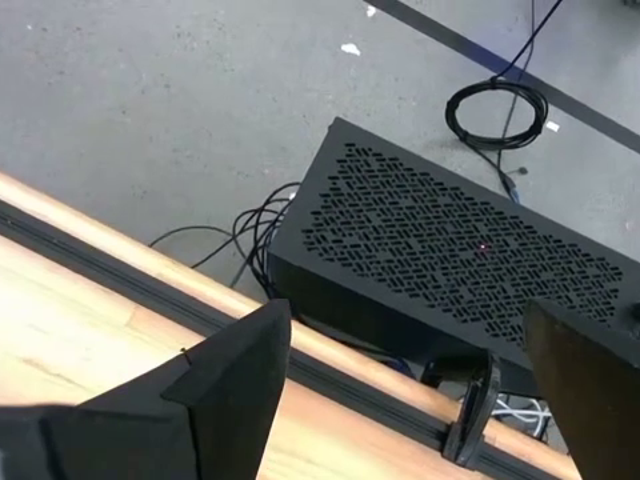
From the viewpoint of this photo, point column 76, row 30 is 4.4 feet away.
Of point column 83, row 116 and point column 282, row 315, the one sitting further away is point column 83, row 116.
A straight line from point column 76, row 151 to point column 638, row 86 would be 6.2 feet long.
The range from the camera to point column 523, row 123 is 4.5 feet.
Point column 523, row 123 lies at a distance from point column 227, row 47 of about 3.2 feet.
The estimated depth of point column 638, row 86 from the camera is 4.9 feet.
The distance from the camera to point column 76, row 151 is 4.1 feet.
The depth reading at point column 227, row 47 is 4.5 feet.
